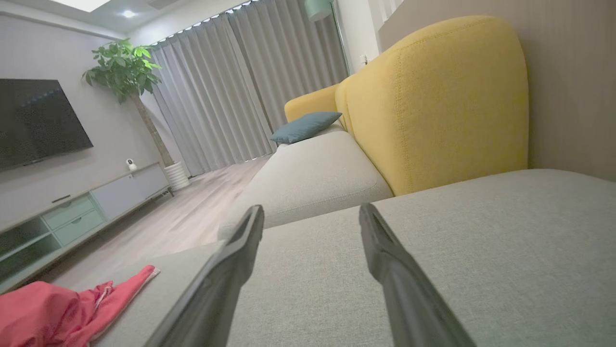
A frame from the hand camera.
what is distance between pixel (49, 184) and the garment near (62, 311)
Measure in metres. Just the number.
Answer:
2.65
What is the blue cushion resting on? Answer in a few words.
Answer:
On the sofa seat
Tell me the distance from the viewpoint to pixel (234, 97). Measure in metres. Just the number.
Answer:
3.65
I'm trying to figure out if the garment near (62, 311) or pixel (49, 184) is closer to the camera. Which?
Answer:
garment near (62, 311)
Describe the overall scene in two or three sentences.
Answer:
This is a living room seen from low over a light gray sofa seat, with a yellow backrest on the right and two dark gripper fingers in the foreground. A piece of red fabric lies at the lower left, and a blue cushion rests farther along the sofa. In the background are a wall-mounted TV, a long low cabinet, a tall potted plant and closed curtains.
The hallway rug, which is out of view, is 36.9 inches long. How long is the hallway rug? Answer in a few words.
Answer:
36.9 inches
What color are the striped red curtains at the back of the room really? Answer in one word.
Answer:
Gray
